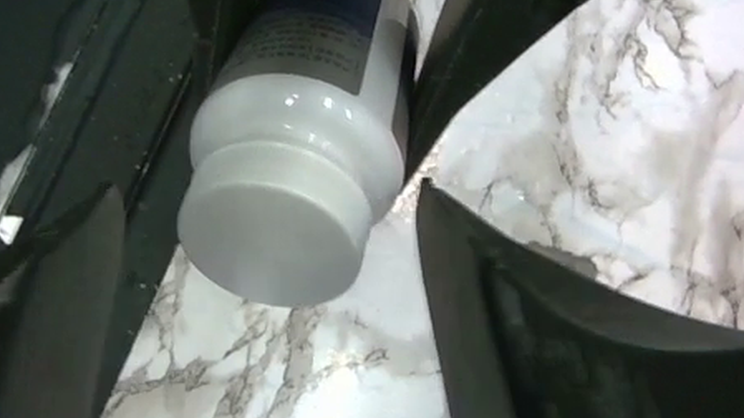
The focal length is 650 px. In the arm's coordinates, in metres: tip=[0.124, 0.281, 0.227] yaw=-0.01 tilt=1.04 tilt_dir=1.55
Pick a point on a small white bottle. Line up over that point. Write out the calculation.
Small white bottle: pixel (299, 133)
Spot straight below the gripper: (267, 207)
Offset right in the image ≈ 0.007 m
Offset up in the image ≈ 0.014 m
Image right, in the arm's axes = (cos(yaw), sin(yaw)) = (cos(-0.01), sin(-0.01)) = (1.000, -0.010)
Image up, in the arm's axes = (-sin(yaw), cos(yaw)) = (0.010, 1.000)
Move = offset right × image right + offset up × image up = 0.007 × (1.000, -0.010) + 0.014 × (0.010, 1.000) = (0.007, 0.014) m
New position = tip + move = (0.124, 0.281) + (0.007, 0.014) = (0.131, 0.295) m
Distance to move = √(0.007² + 0.014²) = 0.016 m
Already lined up (within 0.02 m)? 0.016 < 0.02, so yes
